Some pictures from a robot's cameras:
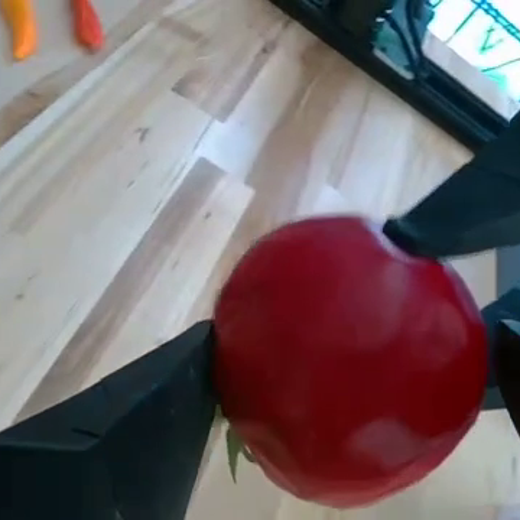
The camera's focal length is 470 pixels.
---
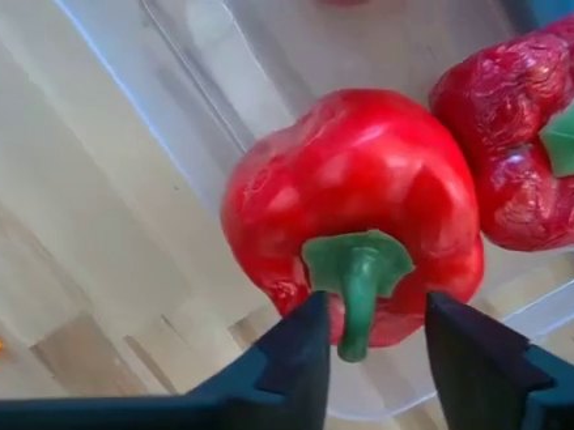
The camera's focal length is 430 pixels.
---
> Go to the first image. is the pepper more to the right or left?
left
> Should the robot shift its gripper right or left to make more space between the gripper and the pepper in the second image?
left
